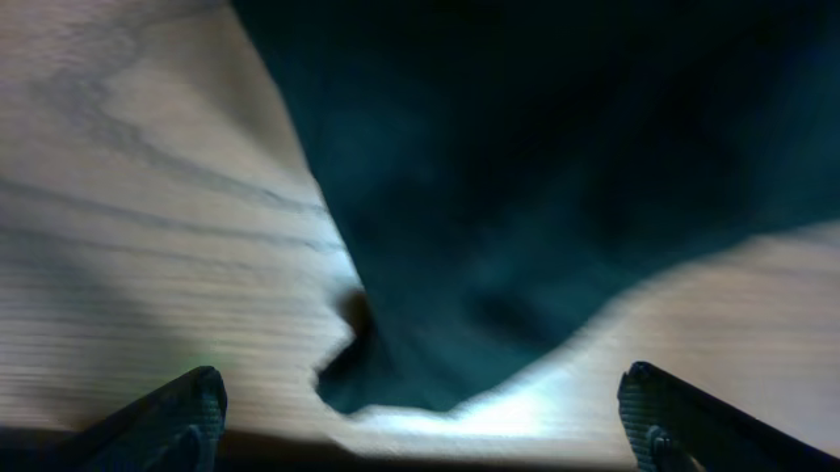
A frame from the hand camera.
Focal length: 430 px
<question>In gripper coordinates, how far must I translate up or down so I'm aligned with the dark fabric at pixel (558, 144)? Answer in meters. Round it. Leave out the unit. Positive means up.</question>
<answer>0.04</answer>
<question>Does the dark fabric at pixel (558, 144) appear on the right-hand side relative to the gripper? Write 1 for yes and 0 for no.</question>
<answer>1</answer>
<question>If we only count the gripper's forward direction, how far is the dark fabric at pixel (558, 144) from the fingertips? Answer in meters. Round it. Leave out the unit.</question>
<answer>0.05</answer>
